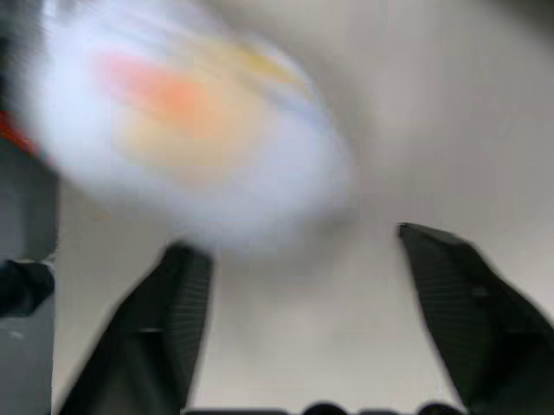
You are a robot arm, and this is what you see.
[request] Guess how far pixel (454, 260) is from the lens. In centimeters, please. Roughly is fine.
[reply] 8 cm
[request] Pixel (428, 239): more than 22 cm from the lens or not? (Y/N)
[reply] N
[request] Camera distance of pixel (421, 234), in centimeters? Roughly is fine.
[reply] 10 cm
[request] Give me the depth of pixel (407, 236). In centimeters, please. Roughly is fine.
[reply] 11 cm
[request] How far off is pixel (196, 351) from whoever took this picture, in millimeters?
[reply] 82 mm
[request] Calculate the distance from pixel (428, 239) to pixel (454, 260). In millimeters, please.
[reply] 14 mm
